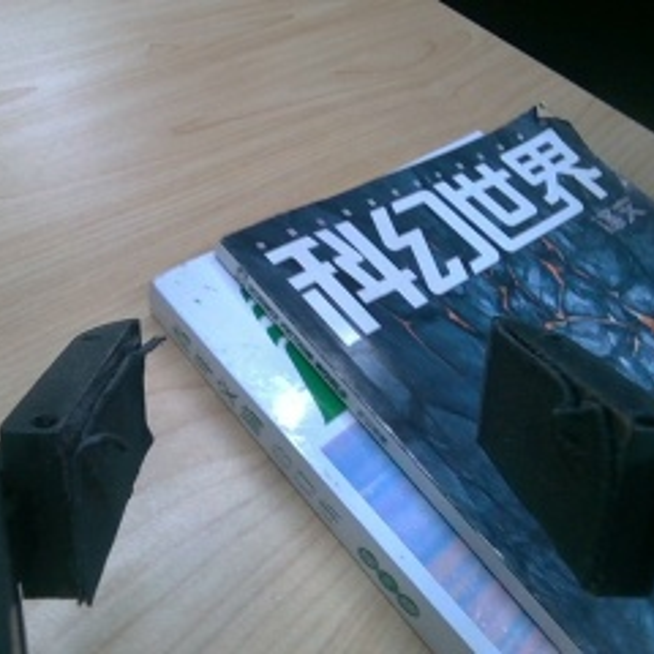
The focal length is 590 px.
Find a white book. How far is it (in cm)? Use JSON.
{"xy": [442, 592], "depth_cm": 14.4}
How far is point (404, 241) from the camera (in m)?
0.206
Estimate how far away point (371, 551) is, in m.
0.152
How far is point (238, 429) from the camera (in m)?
0.177
